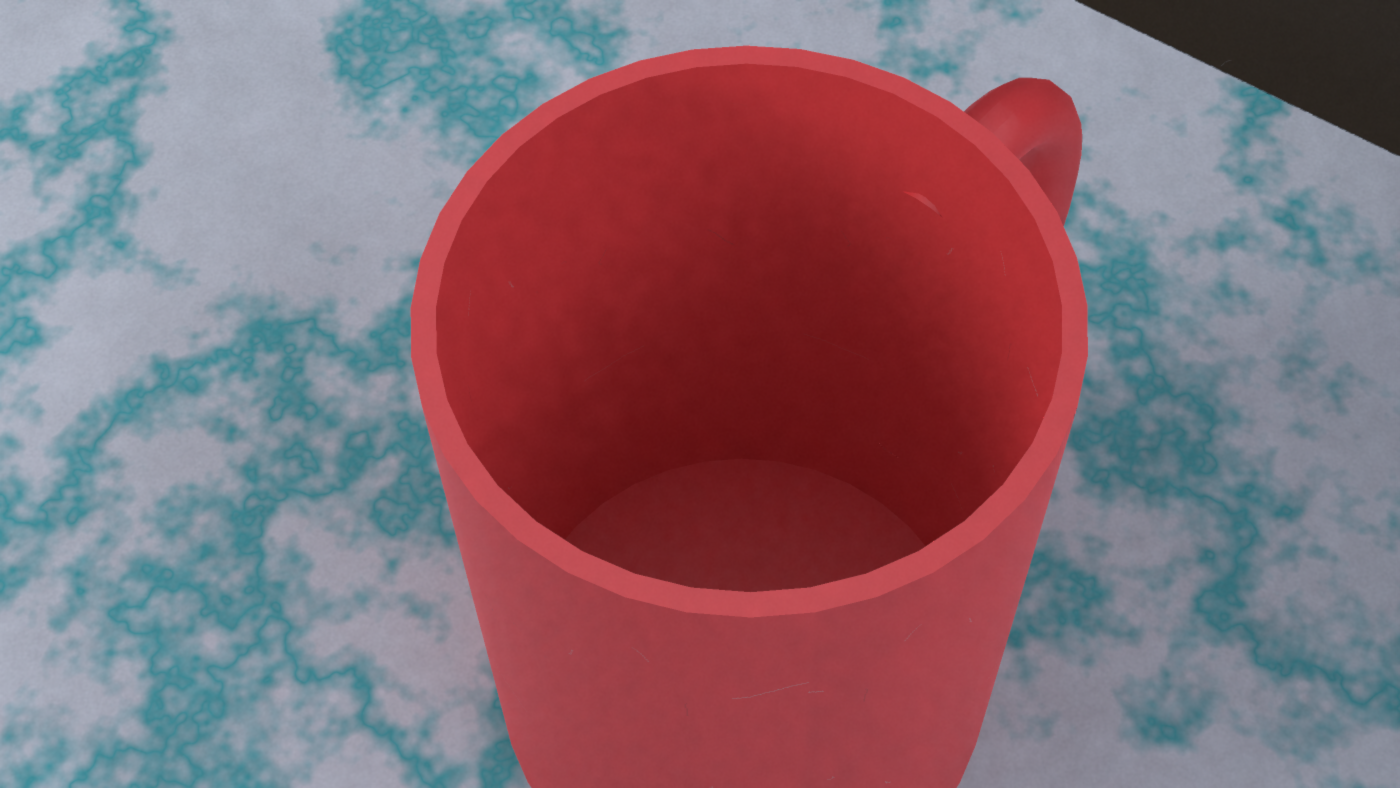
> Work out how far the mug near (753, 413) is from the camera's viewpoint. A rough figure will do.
Around 331 millimetres.
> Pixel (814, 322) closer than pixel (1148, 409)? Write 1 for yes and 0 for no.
1
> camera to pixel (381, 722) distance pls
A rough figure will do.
Around 326 millimetres.
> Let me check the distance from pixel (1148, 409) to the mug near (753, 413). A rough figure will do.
Around 74 millimetres.
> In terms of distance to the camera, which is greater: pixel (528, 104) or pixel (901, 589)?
Pixel (528, 104).
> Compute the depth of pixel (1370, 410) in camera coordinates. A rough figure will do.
Around 353 millimetres.
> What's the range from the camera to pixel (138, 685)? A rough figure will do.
Around 330 millimetres.
